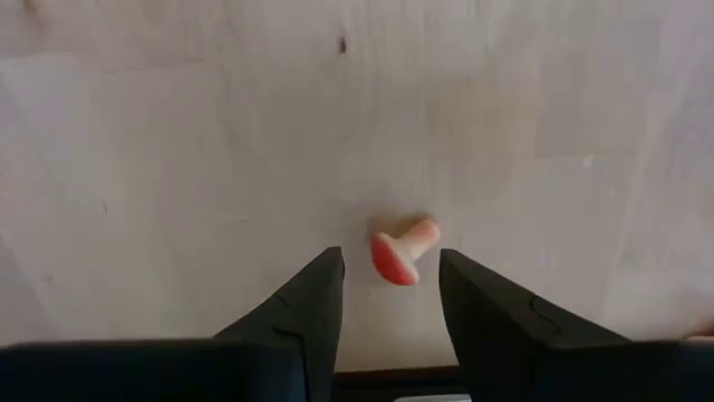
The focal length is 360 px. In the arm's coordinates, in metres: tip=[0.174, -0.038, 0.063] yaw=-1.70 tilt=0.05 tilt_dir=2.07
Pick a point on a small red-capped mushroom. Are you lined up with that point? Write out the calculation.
Small red-capped mushroom: pixel (398, 256)
Going straight down, the gripper lands at: (386, 182)
Gap right in the image ≈ 0.006 m
Gap up in the image ≈ -0.029 m
Image right, in the arm's axes = (cos(yaw), sin(yaw)) = (cos(-1.70), sin(-1.70)) = (-0.129, -0.992)
Image up, in the arm's axes = (-sin(yaw), cos(yaw)) = (0.992, -0.129)
Move = gap right × image right + gap up × image up = 0.006 × (-0.129, -0.992) + (-0.029) × (0.992, -0.129) = (-0.030, -0.002) m
Target = tip + move = (0.174, -0.038) + (-0.030, -0.002) = (0.144, -0.040) m
Length of the move = √((-0.030)² + (-0.002)²) = 0.030 m
Lined up (within 0.02 m)? 0.030 ≥ 0.02, so no
